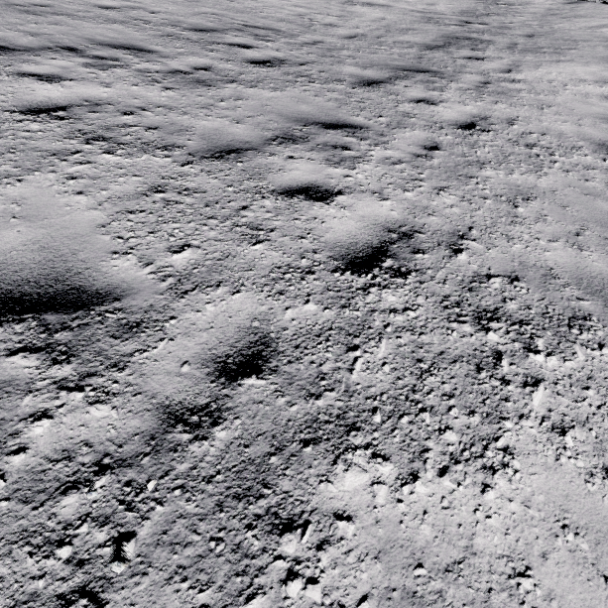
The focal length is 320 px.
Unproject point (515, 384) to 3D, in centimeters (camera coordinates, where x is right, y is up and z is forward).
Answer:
(130, -50, 193)

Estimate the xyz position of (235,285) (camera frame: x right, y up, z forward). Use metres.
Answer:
(-0.48, 0.13, 2.26)

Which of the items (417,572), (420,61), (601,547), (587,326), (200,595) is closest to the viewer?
(200,595)

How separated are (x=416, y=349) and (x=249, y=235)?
5.18ft

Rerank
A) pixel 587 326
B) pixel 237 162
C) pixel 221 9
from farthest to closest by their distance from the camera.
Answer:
pixel 221 9 > pixel 237 162 > pixel 587 326

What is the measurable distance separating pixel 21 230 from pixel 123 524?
224 centimetres

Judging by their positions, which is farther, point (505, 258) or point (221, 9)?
point (221, 9)

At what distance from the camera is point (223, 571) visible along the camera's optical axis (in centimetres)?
124

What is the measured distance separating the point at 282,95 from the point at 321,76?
1541 millimetres

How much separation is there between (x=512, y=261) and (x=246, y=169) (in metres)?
2.72

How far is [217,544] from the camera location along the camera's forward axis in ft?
4.26

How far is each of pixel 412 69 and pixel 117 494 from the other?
8739 millimetres

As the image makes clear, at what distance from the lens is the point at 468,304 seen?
237 cm

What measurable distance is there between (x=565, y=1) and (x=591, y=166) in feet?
48.6

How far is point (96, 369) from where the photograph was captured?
68.3 inches

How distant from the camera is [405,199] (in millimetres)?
3341

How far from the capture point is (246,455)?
1.53 meters

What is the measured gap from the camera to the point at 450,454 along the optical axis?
5.30ft

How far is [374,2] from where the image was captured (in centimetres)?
1168

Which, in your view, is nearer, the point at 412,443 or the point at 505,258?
the point at 412,443

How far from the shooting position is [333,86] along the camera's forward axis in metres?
5.77

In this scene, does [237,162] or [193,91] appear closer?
[237,162]

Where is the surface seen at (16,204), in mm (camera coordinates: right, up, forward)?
(-2273, 783, 2556)
